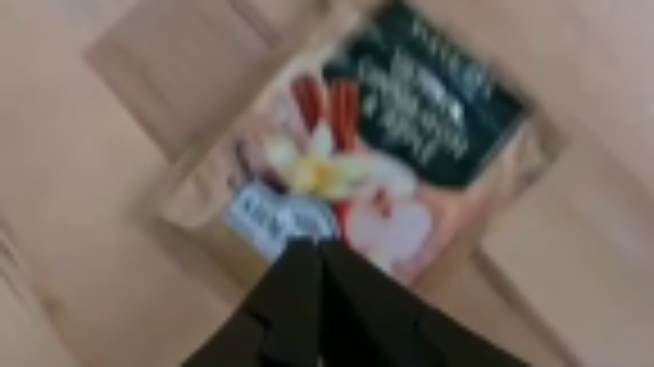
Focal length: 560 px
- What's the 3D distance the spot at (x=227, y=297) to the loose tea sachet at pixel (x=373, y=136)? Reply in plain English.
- The real-world distance between the spot at (x=227, y=297) and the loose tea sachet at pixel (x=373, y=136) is approximately 51mm.
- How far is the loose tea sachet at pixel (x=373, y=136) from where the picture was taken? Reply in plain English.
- From the viewpoint of this photo, the loose tea sachet at pixel (x=373, y=136) is 128mm away.
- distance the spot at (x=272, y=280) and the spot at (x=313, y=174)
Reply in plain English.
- The segment joining the spot at (x=272, y=280) and the spot at (x=313, y=174) has a length of 48mm.
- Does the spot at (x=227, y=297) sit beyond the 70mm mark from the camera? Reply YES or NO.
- YES
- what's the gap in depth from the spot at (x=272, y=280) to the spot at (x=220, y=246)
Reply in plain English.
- Relative to the spot at (x=272, y=280), the spot at (x=220, y=246) is further back by 47mm.
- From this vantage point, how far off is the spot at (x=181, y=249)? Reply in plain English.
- The picture puts the spot at (x=181, y=249) at a depth of 131mm.
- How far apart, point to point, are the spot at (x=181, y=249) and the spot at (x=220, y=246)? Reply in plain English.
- The actual distance between the spot at (x=181, y=249) and the spot at (x=220, y=246) is close to 10mm.
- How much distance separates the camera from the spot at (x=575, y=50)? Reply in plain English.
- The estimated depth of the spot at (x=575, y=50) from the camera is 132mm.
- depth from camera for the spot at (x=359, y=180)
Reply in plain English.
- The distance from the camera to the spot at (x=359, y=180) is 129mm.
